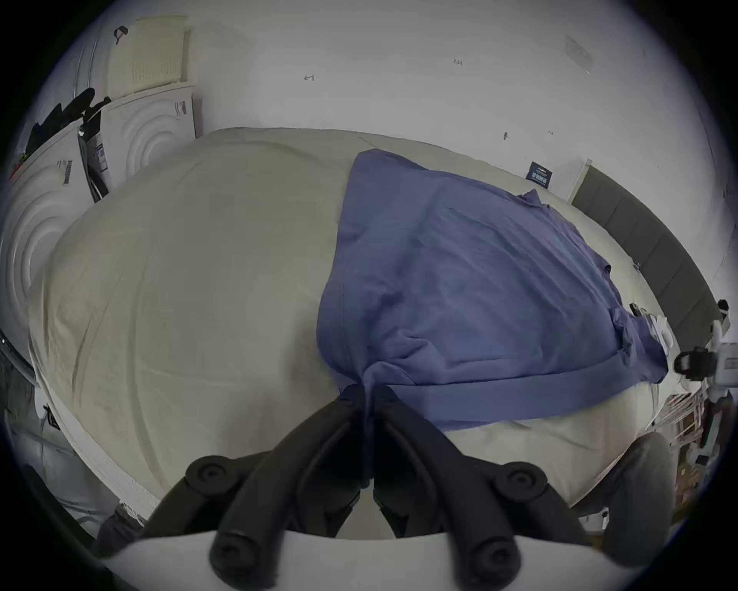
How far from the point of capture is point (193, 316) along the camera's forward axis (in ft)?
0.45

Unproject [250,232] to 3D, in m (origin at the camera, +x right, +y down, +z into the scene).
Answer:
(-0.123, -0.066, 0.199)

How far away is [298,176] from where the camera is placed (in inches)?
11.85

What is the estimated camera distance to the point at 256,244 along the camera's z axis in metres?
0.19

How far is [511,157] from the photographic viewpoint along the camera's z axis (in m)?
0.83

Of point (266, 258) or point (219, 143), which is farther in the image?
point (219, 143)

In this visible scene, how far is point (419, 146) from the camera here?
72.4 cm

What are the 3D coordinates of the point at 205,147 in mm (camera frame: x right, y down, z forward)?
(-533, -481, 462)

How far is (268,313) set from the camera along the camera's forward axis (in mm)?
151

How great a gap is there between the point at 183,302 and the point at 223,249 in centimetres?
6.7

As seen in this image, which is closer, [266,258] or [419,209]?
[266,258]

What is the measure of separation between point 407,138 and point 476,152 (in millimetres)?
356

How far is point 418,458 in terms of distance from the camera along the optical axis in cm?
5.7

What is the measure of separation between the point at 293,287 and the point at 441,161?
24.61 inches

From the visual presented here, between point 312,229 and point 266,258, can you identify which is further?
point 312,229

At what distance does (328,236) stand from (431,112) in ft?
3.23

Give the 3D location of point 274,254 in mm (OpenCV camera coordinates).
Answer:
(-87, -38, 186)

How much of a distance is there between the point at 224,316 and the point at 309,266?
3.25 inches

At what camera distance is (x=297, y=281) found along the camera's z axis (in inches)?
6.81

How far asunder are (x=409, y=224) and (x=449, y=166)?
17.80 inches

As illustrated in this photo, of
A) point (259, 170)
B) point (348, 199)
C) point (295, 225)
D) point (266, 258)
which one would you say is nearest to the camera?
point (266, 258)

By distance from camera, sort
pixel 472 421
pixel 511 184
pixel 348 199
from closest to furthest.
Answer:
pixel 472 421
pixel 348 199
pixel 511 184

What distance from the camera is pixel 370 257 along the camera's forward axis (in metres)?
0.20
